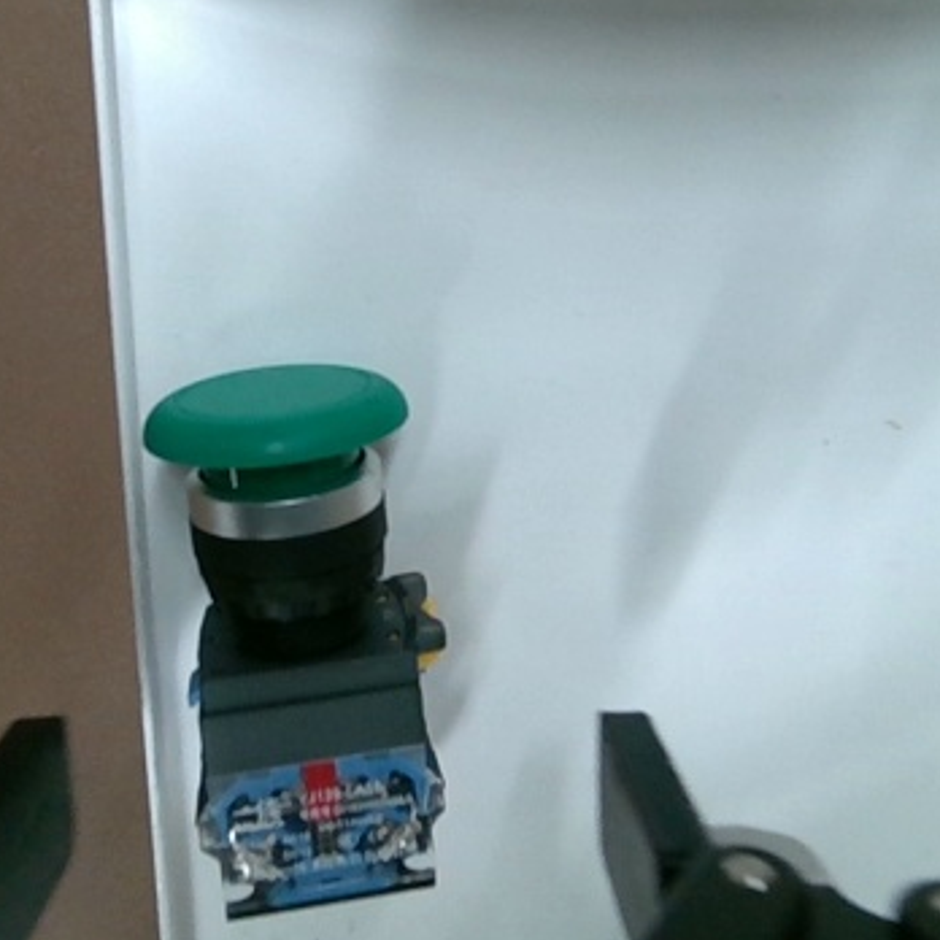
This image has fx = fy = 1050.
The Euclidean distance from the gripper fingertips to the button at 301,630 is 2.5 cm.
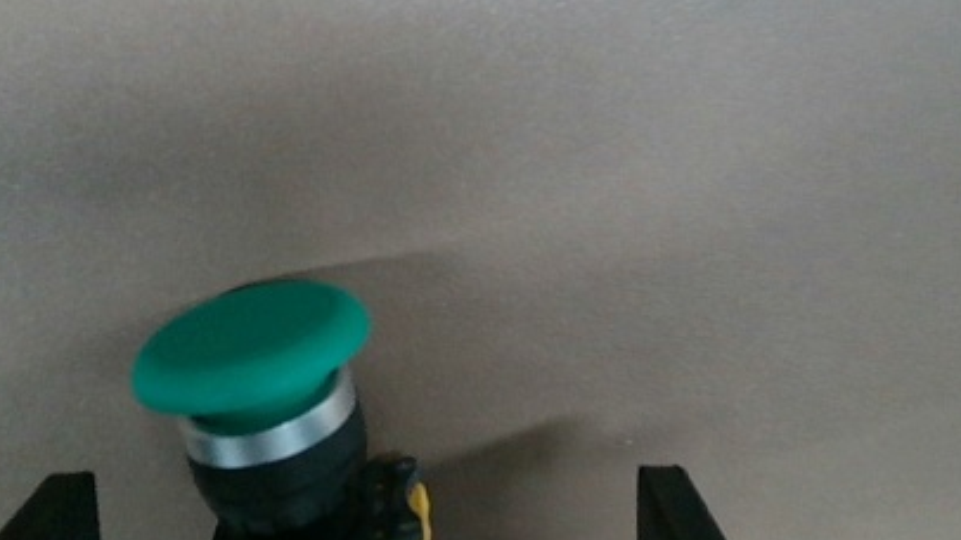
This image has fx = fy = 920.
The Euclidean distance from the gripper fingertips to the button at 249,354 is 4.1 cm.
